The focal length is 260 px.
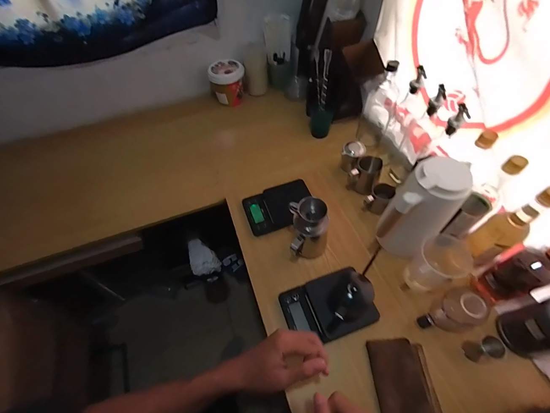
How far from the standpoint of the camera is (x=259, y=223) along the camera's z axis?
705mm

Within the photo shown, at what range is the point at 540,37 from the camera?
1.210 feet

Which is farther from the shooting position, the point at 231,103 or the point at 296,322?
the point at 231,103

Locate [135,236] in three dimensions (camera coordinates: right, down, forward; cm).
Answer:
(-41.8, 9.0, 77.2)

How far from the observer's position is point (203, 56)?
936mm

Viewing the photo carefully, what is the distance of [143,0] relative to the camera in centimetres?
73.5

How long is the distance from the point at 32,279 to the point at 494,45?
1.29 m

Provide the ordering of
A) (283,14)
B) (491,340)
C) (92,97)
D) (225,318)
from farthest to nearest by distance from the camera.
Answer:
(225,318)
(92,97)
(283,14)
(491,340)

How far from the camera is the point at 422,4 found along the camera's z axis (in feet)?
1.86

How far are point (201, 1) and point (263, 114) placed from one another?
1.324ft

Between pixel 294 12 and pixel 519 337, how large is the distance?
1116 mm

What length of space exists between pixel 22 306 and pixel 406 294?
1.13 m

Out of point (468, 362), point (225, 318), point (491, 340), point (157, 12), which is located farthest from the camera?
point (225, 318)

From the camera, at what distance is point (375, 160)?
27.96 inches

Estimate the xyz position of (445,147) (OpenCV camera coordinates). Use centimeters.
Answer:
(44.8, -15.6, 67.6)

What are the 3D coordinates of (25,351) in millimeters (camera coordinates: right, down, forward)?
(-762, 444, 785)

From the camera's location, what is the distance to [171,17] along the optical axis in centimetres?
82.7

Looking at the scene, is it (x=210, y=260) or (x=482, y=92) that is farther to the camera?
(x=210, y=260)

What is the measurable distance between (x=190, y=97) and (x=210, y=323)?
120.1 cm

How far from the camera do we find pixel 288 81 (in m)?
1.03

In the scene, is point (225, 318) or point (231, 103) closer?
point (231, 103)

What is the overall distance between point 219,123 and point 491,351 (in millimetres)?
1023

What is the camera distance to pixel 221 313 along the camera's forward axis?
149.5cm
